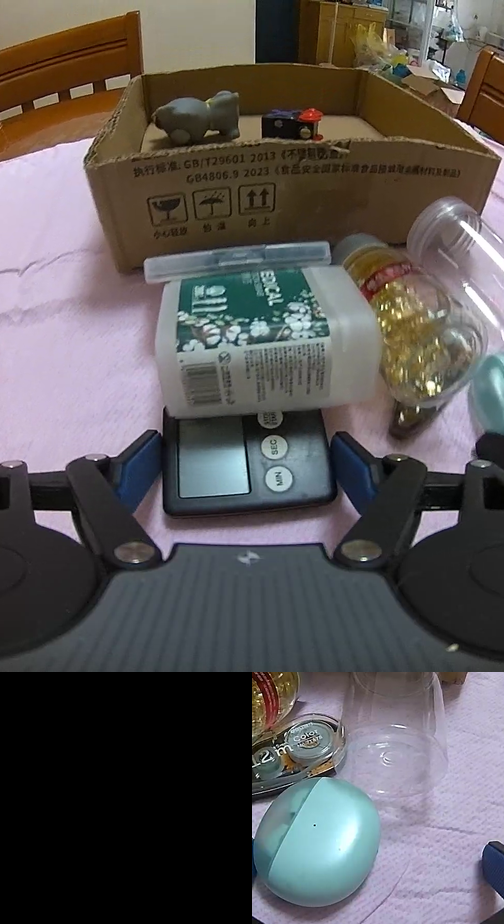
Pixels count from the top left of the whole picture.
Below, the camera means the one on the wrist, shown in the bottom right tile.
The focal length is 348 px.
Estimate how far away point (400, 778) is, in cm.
17.6
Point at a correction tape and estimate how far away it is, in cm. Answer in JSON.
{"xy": [280, 764], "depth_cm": 16.7}
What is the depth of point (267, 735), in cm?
17.7
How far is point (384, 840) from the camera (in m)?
0.157
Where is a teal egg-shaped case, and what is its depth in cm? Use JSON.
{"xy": [318, 839], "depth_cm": 12.1}
